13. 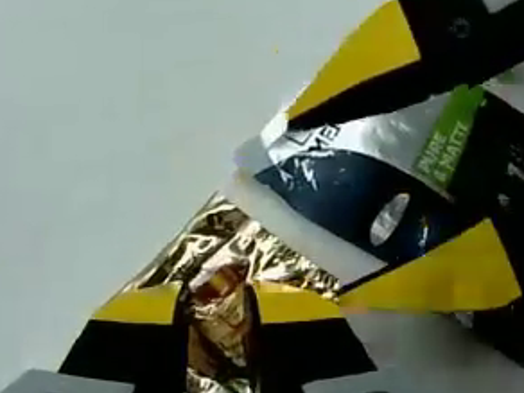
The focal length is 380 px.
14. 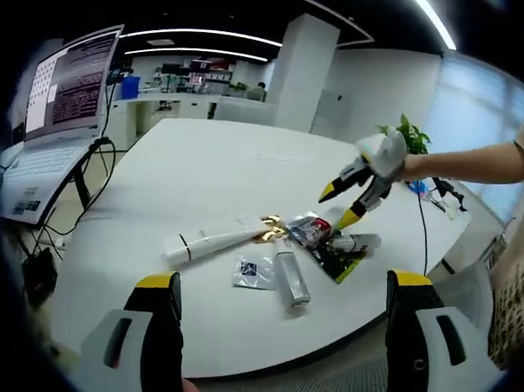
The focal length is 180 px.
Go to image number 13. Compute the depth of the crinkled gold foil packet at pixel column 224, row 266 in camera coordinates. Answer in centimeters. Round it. 14 centimetres.
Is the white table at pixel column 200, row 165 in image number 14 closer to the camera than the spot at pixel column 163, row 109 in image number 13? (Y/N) N.
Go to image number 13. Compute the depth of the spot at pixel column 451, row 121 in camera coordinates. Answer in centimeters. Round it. 16 centimetres.
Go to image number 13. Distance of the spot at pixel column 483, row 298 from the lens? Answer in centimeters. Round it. 8 centimetres.
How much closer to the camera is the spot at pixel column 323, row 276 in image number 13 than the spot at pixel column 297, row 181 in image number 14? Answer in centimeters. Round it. 40 centimetres.
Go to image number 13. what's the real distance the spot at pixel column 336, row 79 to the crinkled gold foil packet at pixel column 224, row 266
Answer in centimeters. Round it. 8 centimetres.
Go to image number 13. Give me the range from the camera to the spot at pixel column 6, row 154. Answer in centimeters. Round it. 16 centimetres.
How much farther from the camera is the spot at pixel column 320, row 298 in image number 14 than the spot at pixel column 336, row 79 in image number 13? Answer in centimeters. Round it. 13 centimetres.
